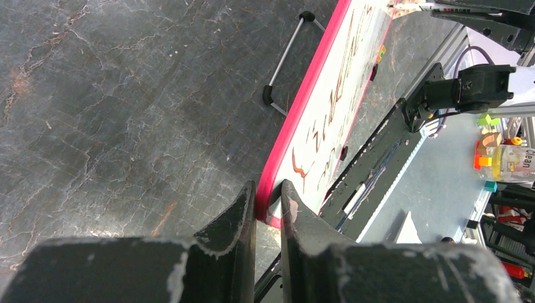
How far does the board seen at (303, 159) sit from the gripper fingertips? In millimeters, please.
about 27 mm
